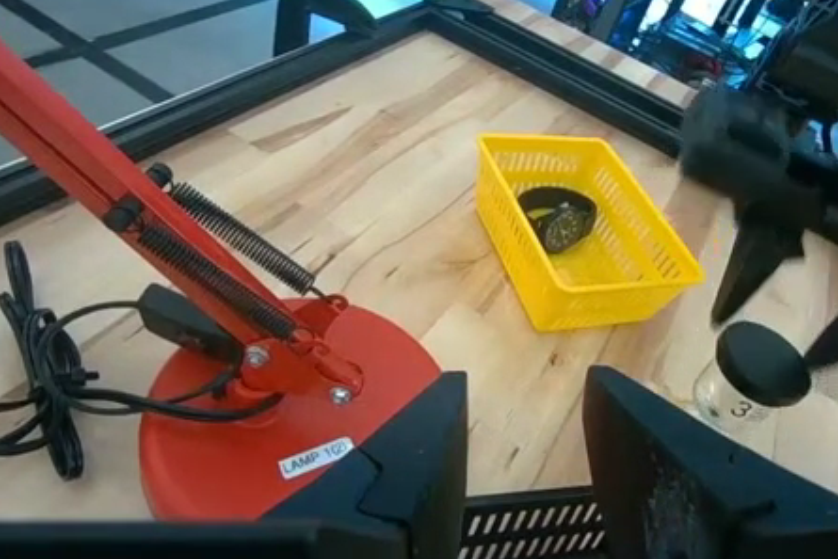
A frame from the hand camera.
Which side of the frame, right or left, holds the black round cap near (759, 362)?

Right.

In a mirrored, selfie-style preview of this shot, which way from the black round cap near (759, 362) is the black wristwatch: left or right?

Right.

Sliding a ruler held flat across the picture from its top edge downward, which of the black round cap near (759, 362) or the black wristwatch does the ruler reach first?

The black wristwatch.

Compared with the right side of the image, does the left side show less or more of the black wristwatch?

Less.

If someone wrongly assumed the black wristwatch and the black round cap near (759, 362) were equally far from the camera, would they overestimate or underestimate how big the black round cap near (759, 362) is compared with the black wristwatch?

Overestimate.

